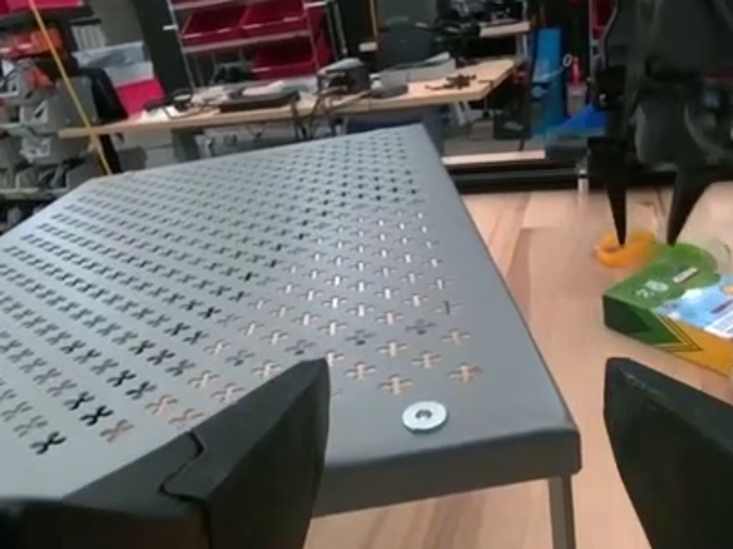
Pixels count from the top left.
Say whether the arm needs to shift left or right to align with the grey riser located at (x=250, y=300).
left

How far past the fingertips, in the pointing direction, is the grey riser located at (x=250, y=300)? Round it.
0.08 m

